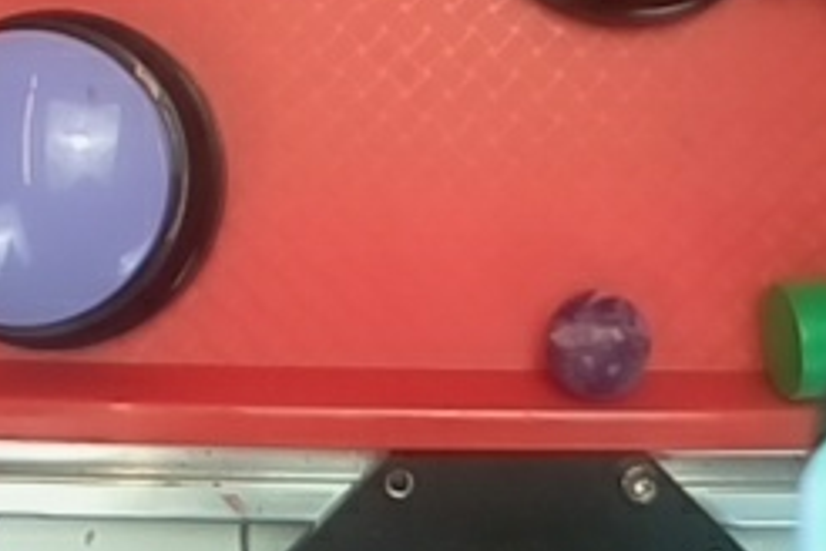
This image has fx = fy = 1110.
With the camera turned upside down around its lens axis, which side of the purple ball would the blue button @ [35, 176] be on, left or right?
Right.
Looking from the camera, where would a wedge on the purple ball stop it from drifting sideways into the blue button @ [35, 176], right or left?
Left.
